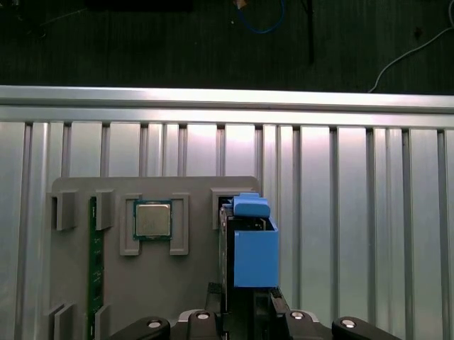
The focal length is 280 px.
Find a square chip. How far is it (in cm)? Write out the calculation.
Pixel: (152, 214)
Opposite edges: (152, 200), (152, 239)
Span in the image = 239 - 200 = 39 px
Physical span ≈ 3.6 cm
Depth = focal length · physical span / span in the image = 280 · 3.6 / 39 = 25.8 cm
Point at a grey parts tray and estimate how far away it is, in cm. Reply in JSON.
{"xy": [159, 278], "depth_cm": 27.3}
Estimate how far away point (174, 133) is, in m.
0.29
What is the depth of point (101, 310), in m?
0.26
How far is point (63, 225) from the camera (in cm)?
25.3
